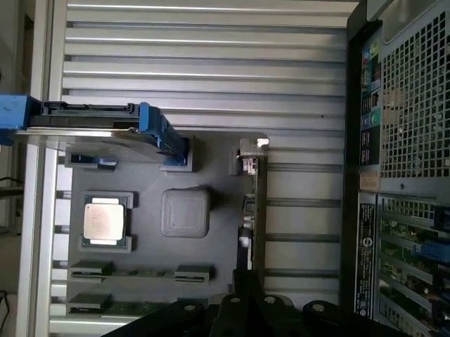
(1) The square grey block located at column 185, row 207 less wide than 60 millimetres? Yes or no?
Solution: yes
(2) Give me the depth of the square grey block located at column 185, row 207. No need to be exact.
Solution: 17 centimetres
